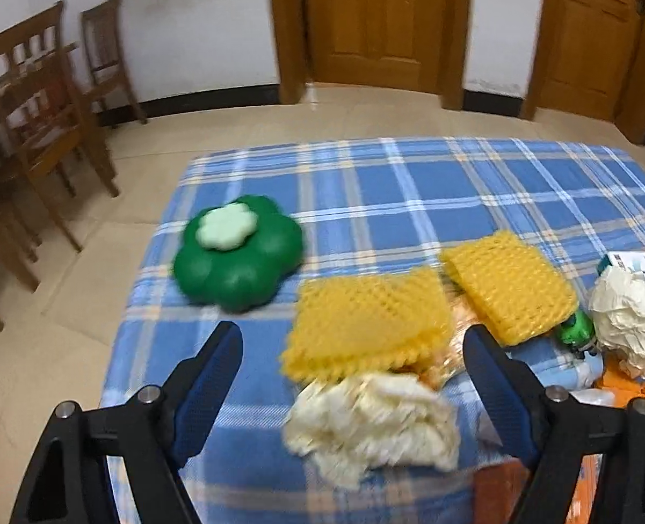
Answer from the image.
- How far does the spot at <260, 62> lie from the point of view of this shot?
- 151 cm.
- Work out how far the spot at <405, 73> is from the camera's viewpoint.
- 161 cm.
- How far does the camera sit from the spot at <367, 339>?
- 14 cm.
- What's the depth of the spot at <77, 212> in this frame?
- 129 cm.
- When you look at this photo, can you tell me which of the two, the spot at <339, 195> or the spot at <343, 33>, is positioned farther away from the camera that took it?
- The spot at <343, 33>.
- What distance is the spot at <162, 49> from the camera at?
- 147 cm.
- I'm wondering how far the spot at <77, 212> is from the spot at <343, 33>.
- 172 cm.
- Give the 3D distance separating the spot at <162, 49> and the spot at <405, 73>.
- 144 cm.
